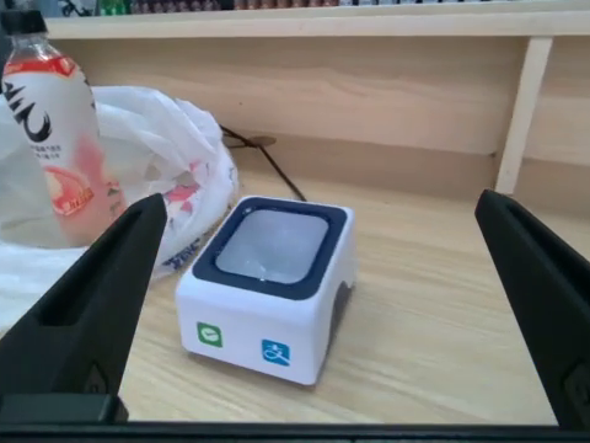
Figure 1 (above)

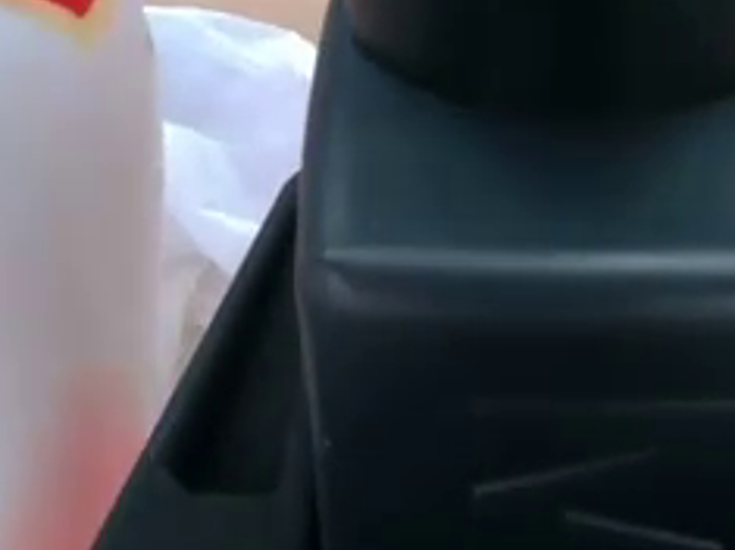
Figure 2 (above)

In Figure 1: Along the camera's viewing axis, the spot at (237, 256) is 0.27 m out.
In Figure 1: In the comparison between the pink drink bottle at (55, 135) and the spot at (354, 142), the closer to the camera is the pink drink bottle at (55, 135).
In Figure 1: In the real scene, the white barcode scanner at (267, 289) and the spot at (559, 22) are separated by 0.33 m, point to point.
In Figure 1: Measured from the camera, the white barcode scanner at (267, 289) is 0.24 m away.
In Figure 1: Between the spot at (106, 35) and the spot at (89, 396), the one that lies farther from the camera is the spot at (106, 35).
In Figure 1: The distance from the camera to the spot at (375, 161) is 0.52 m.
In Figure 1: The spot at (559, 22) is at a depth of 0.33 m.
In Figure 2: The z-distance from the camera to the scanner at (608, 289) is 0.05 m.
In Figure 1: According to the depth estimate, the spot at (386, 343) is 0.28 m from the camera.
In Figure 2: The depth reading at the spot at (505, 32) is 0.06 m.
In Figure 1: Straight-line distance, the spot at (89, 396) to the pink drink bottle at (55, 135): 0.34 m.
